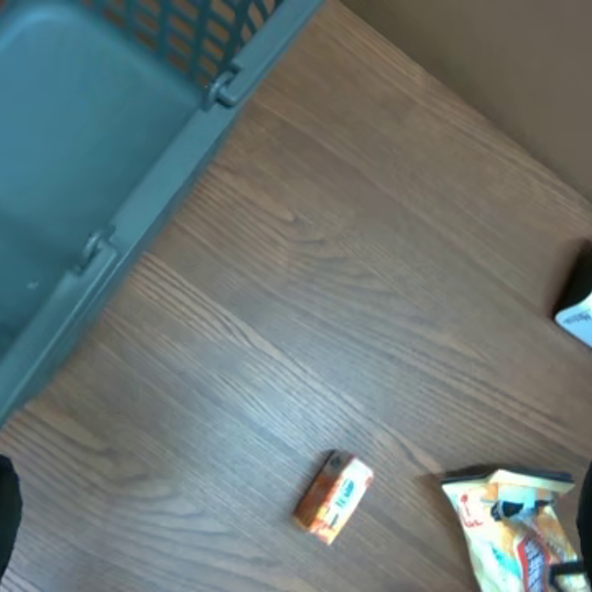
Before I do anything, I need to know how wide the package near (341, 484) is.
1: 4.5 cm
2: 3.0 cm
1
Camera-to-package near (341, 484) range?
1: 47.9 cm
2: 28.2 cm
1
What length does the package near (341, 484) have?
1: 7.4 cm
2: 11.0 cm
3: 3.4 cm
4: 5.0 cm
1
